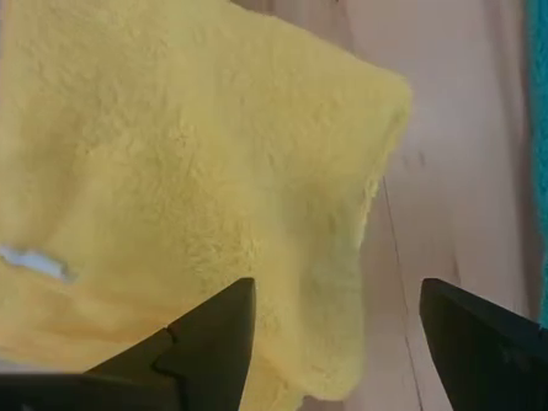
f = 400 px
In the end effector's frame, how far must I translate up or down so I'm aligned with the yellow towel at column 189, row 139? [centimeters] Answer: The gripper's vertical error to the yellow towel at column 189, row 139, expressed in its own frame, is 3.4 cm up.
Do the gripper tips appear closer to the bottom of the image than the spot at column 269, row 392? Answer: No.
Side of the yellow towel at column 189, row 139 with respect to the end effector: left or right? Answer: The yellow towel at column 189, row 139 is positioned to the gripper's left.
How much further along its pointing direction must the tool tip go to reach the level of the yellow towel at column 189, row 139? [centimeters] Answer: To be level with the yellow towel at column 189, row 139, the gripper must still advance 4.7 cm.
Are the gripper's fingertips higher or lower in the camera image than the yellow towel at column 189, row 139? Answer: The gripper's fingertips are lower in the camera image.
